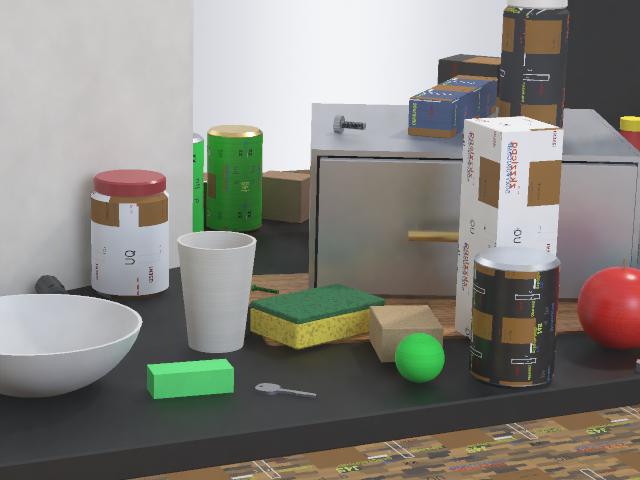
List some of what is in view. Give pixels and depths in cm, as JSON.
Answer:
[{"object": "jar", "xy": [130, 234], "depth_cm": 158.8}, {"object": "can", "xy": [514, 317], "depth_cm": 134.8}]

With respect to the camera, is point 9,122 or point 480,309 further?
point 9,122

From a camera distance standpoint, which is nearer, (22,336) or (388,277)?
(22,336)

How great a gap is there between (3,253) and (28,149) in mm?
106

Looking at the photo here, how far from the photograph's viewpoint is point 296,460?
3454 millimetres

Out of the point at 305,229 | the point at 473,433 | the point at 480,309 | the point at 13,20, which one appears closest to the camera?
the point at 480,309

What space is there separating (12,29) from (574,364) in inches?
24.40

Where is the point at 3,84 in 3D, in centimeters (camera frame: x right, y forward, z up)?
(-30.5, 153.8, 15.0)

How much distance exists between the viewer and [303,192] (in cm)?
195.3

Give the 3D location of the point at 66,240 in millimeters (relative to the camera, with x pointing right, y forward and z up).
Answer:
(-259, 1626, -1)

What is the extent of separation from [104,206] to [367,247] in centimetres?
26.6

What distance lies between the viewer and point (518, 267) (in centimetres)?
134.0

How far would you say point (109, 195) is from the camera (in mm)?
1587

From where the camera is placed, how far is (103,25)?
5.280ft

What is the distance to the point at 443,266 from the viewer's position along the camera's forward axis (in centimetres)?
160.7

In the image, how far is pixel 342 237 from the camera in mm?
1599

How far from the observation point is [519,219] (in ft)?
4.719

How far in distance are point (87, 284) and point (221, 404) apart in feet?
1.276
